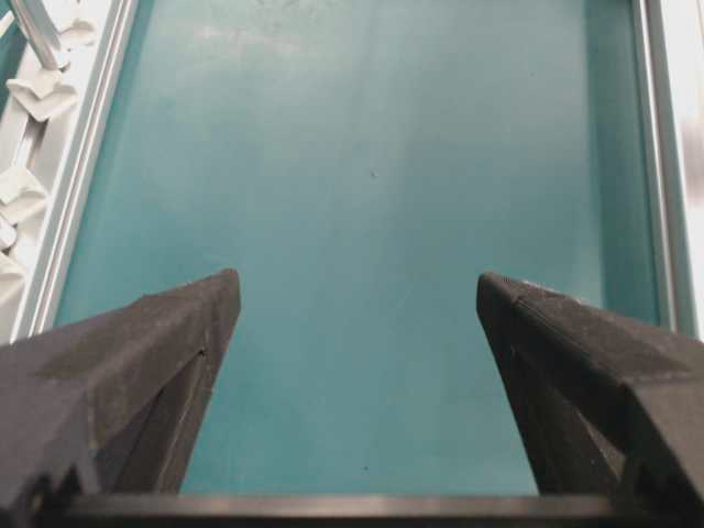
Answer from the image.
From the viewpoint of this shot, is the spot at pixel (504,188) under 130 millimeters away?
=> Nope.
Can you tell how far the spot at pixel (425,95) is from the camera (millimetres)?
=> 322 millimeters.
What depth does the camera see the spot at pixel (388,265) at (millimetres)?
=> 288 millimeters.
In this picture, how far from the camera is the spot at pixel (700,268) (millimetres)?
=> 272 millimeters.
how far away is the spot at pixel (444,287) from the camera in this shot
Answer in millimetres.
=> 286 millimeters.
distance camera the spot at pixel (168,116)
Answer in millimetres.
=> 310 millimeters.
